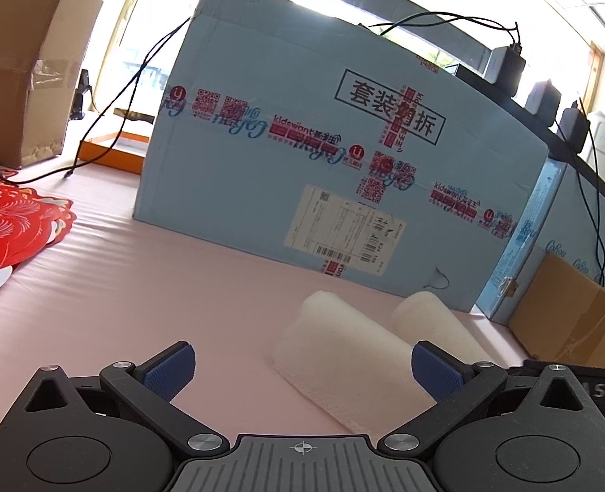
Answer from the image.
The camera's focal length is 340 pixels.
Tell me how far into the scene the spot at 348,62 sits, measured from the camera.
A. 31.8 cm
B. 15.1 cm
A. 31.8 cm
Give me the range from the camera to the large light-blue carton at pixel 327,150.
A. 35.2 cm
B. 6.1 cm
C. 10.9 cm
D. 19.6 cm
A. 35.2 cm
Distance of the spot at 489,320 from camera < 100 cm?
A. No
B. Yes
B. Yes
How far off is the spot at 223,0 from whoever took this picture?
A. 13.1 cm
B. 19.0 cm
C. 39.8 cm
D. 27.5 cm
D. 27.5 cm
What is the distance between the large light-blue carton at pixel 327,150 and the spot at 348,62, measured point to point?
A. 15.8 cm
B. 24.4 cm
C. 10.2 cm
C. 10.2 cm
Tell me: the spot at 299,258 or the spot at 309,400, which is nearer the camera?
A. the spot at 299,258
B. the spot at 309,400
B. the spot at 309,400
